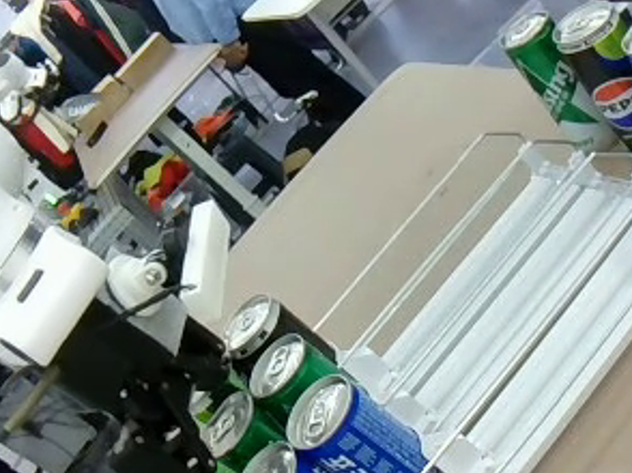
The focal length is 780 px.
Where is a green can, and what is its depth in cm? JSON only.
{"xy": [532, 46], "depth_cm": 62.5}
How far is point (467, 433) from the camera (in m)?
0.572
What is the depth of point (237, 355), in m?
0.570
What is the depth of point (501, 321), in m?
0.624
